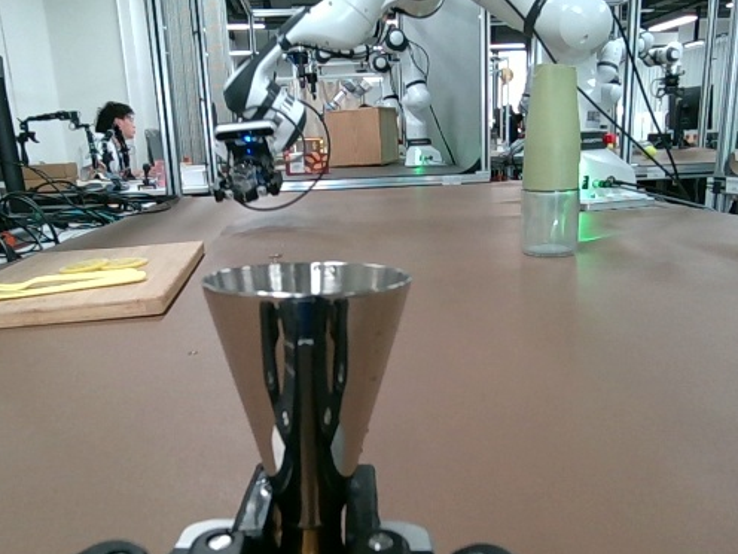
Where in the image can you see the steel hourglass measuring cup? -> (x=305, y=365)
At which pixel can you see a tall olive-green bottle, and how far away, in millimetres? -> (x=552, y=155), 715 mm
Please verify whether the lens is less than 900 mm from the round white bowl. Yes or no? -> no round white bowl visible
